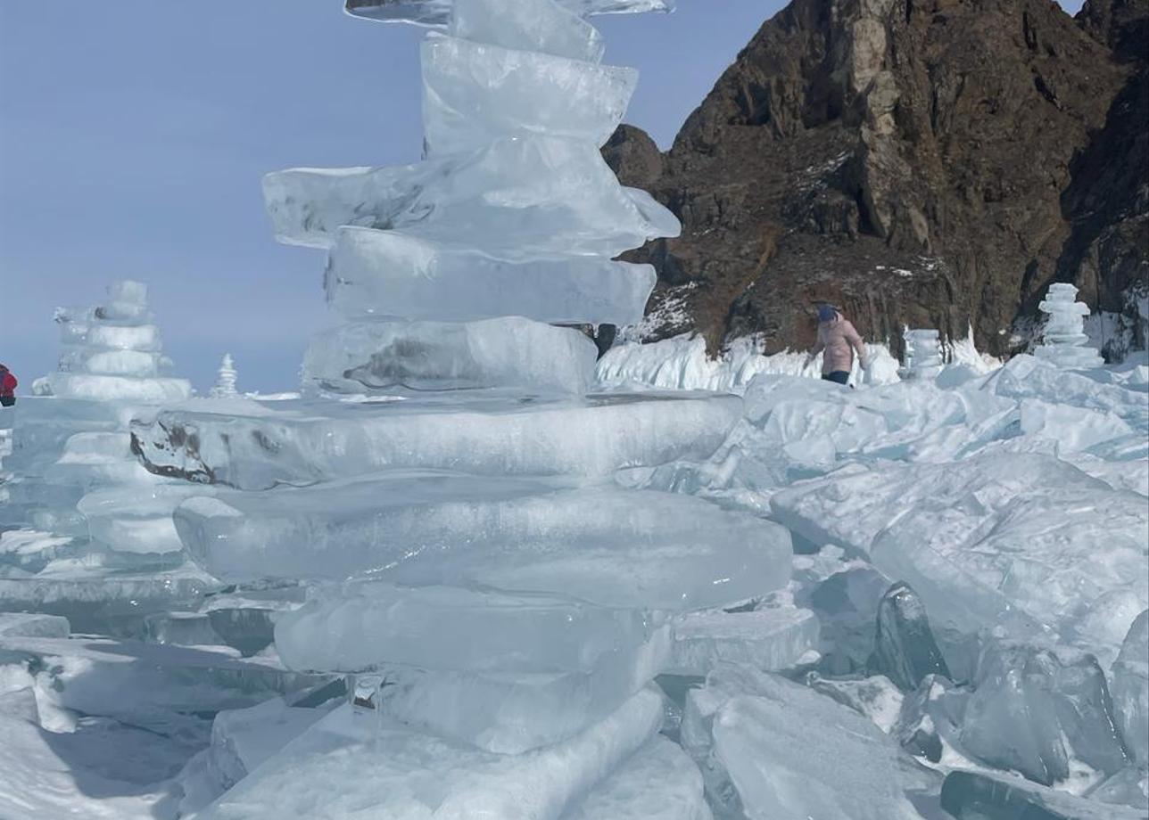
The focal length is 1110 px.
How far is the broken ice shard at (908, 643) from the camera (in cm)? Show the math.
Endpoints: (881, 596), (915, 689)
Real size ~ 27.6 cm
Size in the image = sqrt((915 - 881)**2 + (689 - 596)**2) = 99 px
Depth = focal length * real size / size in the image = 1110 * 27.6 / 99 = 309.5 cm
